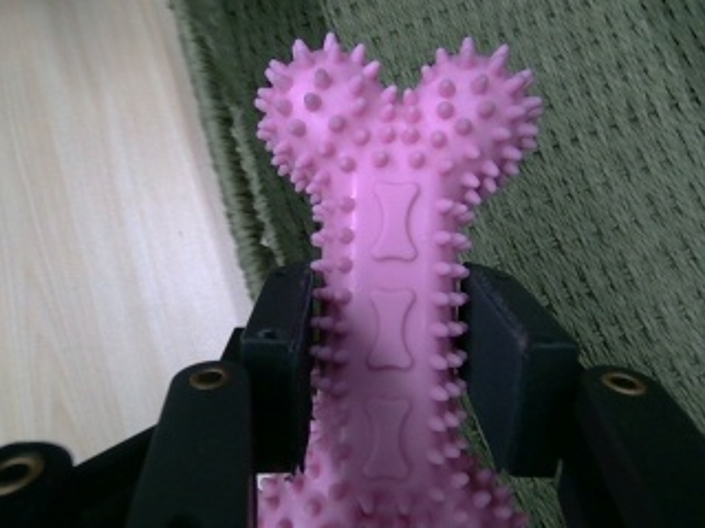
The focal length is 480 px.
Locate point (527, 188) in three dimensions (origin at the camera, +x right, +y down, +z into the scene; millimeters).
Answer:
(93, -40, 257)

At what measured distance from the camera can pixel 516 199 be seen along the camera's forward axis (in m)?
0.257

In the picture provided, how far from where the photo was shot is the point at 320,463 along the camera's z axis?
0.077 meters

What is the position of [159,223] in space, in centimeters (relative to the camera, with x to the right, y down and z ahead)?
(-11.6, -2.5, 28.5)

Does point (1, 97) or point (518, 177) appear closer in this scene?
point (518, 177)

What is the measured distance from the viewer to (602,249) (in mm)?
247

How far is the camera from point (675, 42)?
0.263m

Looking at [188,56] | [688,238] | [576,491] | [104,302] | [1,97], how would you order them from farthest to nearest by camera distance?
[1,97] → [104,302] → [688,238] → [188,56] → [576,491]

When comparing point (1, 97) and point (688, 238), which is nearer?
point (688, 238)

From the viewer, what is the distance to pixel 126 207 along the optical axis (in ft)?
0.951

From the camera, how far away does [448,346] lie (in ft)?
0.260

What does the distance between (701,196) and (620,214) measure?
40 mm

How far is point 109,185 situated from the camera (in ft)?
0.966

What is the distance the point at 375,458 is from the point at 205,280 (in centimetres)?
21.8

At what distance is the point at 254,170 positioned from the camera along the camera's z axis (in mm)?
167

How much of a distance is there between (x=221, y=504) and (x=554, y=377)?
4.6 centimetres

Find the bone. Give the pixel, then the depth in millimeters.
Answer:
(391,254), 76 millimeters

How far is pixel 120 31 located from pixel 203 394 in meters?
0.337
